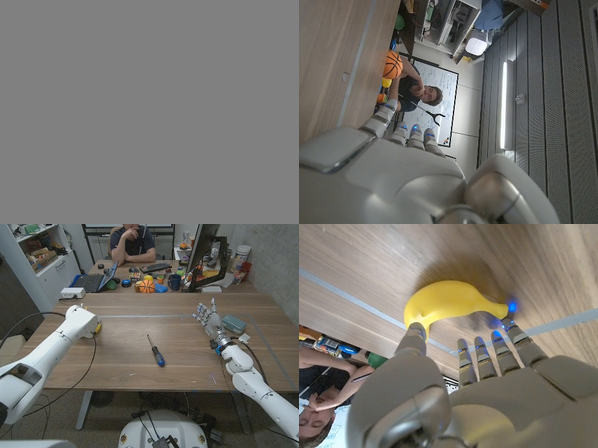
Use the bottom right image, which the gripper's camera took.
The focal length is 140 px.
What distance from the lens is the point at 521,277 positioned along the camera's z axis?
12.7cm

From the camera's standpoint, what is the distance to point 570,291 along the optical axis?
12.5 centimetres

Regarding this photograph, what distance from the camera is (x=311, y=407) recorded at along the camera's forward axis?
87.1 centimetres

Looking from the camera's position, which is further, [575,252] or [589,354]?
[589,354]

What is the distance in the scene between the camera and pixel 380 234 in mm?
129

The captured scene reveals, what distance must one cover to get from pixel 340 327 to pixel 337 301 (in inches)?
4.81

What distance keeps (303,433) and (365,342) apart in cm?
90.6

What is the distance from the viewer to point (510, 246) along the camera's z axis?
0.357ft

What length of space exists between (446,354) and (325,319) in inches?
10.63

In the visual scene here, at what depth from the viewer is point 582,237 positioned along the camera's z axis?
0.09 m

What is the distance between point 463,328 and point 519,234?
0.14m

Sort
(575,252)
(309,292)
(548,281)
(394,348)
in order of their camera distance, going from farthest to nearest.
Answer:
(394,348) → (309,292) → (548,281) → (575,252)

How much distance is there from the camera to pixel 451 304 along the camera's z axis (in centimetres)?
13.7

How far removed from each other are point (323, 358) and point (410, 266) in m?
1.09

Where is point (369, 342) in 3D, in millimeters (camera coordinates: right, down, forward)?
(-209, 17, 386)

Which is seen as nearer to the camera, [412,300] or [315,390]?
[412,300]

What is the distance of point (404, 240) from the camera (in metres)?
0.13

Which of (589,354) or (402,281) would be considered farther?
(589,354)

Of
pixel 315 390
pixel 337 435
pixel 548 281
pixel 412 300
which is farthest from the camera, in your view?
pixel 337 435

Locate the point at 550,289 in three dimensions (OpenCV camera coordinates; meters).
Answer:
(0.099, -0.041, 0.129)

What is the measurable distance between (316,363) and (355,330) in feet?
2.85

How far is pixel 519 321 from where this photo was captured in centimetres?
17.6

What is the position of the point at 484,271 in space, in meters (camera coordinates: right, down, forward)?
(0.035, -0.056, 0.132)
